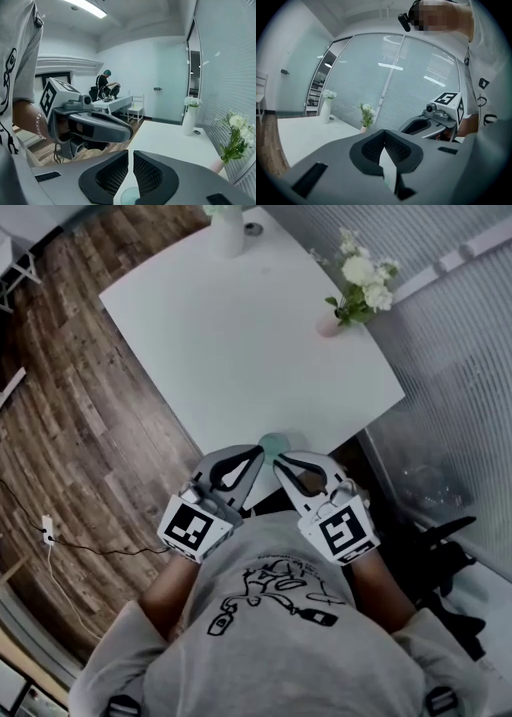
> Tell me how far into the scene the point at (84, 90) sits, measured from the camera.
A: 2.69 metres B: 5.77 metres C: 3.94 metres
A
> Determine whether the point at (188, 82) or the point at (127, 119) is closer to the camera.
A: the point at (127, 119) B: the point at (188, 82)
B
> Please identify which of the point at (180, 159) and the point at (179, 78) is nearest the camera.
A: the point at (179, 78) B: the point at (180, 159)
B
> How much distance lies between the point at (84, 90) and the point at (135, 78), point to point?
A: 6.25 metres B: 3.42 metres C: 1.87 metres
C
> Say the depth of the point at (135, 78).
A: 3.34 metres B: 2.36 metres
B
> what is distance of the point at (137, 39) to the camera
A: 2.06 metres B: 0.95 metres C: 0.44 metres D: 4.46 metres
A
